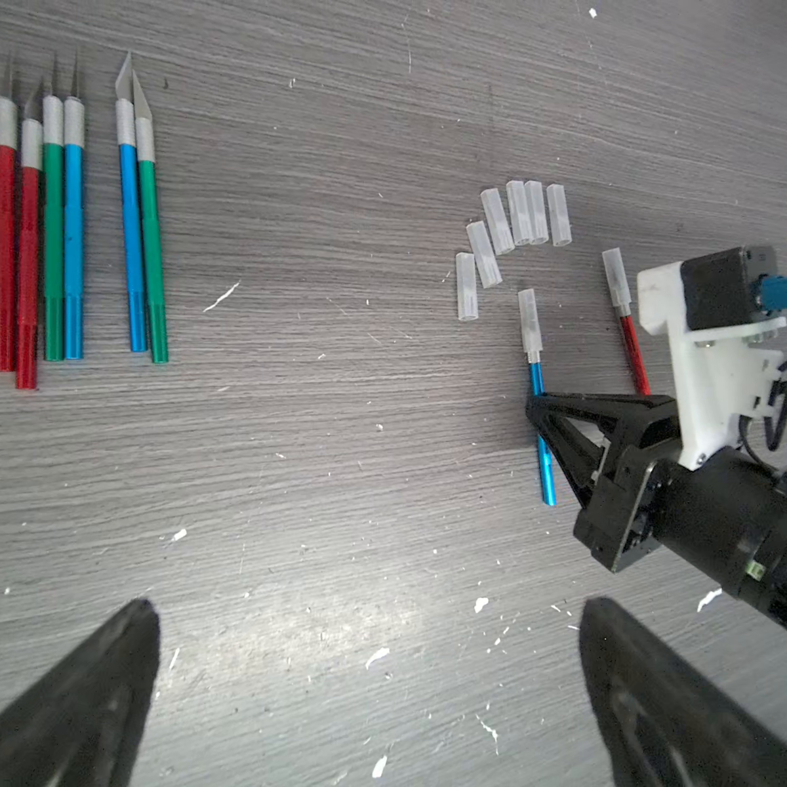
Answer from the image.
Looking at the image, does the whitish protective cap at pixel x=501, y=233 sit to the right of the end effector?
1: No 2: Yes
2: Yes
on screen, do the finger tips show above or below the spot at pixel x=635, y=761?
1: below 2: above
2: above
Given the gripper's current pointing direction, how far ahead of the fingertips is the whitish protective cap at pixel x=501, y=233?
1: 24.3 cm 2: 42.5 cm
1: 24.3 cm
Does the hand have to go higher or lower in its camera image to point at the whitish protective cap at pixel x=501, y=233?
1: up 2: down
1: up
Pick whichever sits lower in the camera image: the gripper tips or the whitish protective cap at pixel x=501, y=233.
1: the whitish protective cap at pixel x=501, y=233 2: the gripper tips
2: the gripper tips
